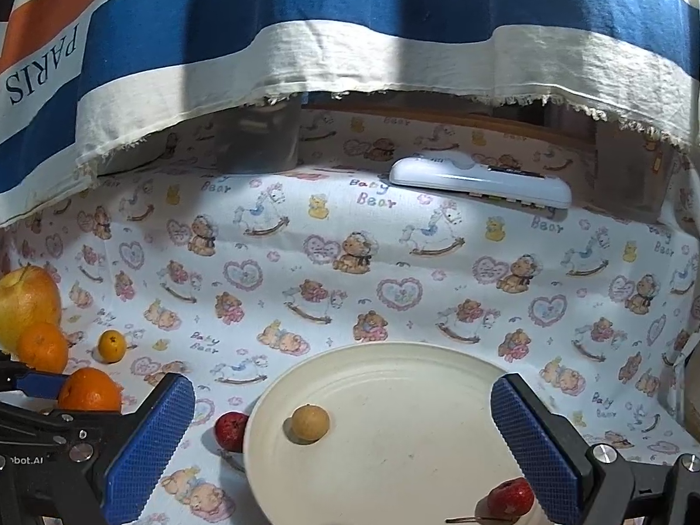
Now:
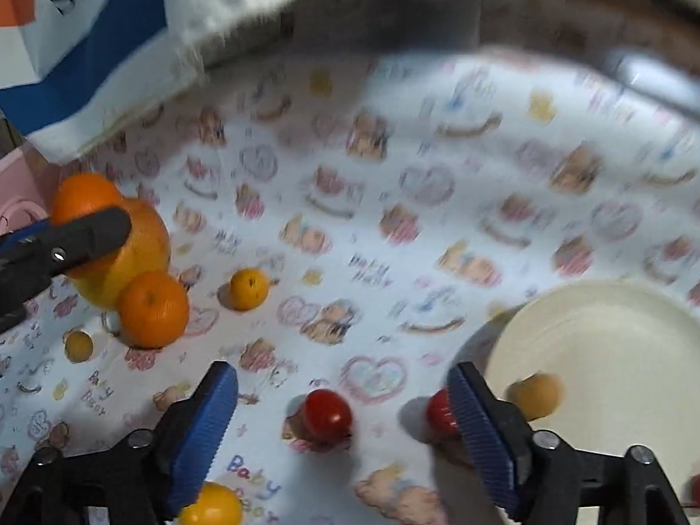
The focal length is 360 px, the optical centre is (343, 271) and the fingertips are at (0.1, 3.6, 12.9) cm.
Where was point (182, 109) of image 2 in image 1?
[83, 205]
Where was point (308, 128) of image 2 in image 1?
[164, 229]
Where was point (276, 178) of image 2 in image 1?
[142, 268]
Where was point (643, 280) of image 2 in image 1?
[447, 343]
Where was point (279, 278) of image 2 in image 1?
[137, 344]
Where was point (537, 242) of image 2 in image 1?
[337, 319]
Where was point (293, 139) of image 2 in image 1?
[154, 238]
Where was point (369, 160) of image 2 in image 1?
[203, 256]
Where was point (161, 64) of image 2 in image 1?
[68, 169]
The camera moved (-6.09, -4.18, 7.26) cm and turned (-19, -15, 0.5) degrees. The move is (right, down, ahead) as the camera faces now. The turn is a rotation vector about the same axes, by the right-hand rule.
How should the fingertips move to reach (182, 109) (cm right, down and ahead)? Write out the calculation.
Same point in image 1: (83, 205)
Lens distortion: too large to triangulate
Estimated depth ≈ 25.3 cm
Right of the camera ≈ -13.2 cm
Down from the camera ≈ -13.3 cm
From the fingertips = (right, down, depth) − fingertips = (-13.2, -13.3, 25.3) − (0.1, 3.6, 12.9) = (-13.3, -16.9, 12.4) cm
Is that point where the fingertips would close? no
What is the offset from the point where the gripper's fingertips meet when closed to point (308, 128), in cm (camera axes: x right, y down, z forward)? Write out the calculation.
Same point in image 1: (164, 229)
Lens distortion: too large to triangulate
Estimated depth ≈ 22.9 cm
Right of the camera ≈ -2.3 cm
Down from the camera ≈ -9.7 cm
From the fingertips = (right, down, depth) − fingertips = (-2.3, -9.7, 22.9) − (0.1, 3.6, 12.9) = (-2.4, -13.3, 10.0) cm
Is that point where the fingertips would close? no
